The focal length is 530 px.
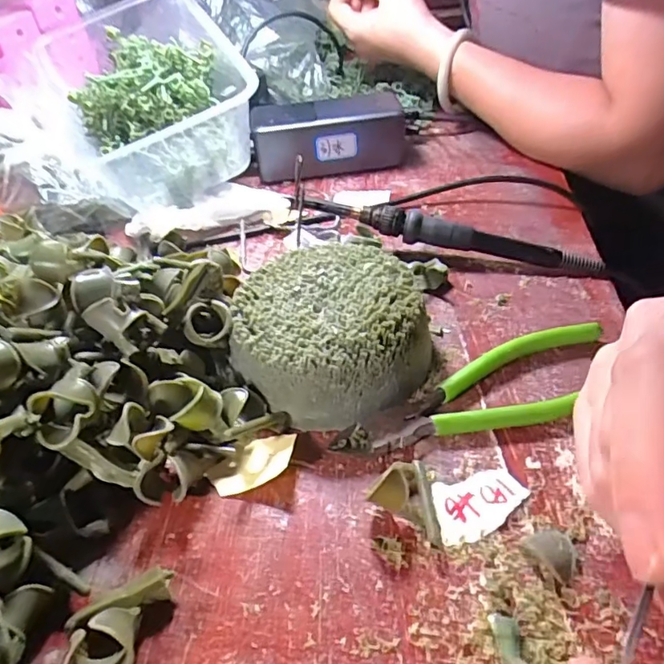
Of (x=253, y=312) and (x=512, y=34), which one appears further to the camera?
(x=512, y=34)

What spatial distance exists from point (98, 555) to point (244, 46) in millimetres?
499

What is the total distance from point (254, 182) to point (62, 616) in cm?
37.2

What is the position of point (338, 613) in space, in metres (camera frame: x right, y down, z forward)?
(0.002, 0.108, 0.203)

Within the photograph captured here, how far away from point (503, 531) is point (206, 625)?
0.411 ft

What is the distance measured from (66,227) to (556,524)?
0.378 metres

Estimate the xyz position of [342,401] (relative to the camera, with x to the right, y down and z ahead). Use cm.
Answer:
(0.5, 3.4, 25.7)

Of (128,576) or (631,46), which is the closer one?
(128,576)

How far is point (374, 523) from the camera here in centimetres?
22.9

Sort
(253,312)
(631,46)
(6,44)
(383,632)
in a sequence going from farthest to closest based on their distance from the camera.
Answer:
(6,44)
(631,46)
(253,312)
(383,632)

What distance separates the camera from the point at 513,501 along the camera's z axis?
0.228 m

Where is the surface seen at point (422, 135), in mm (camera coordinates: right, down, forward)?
(88, -191, 516)

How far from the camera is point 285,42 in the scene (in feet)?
1.791

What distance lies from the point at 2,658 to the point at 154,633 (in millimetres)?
50

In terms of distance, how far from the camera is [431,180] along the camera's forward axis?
1.505 feet

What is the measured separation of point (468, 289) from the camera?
34.3 cm

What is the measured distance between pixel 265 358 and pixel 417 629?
0.431ft

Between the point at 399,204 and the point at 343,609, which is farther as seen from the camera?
the point at 399,204

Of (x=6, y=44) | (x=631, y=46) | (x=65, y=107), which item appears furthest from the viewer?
(x=6, y=44)

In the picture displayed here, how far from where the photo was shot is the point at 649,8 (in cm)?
34.5

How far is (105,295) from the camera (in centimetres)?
25.7

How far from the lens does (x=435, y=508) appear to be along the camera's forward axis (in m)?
0.230

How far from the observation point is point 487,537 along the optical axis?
220 mm
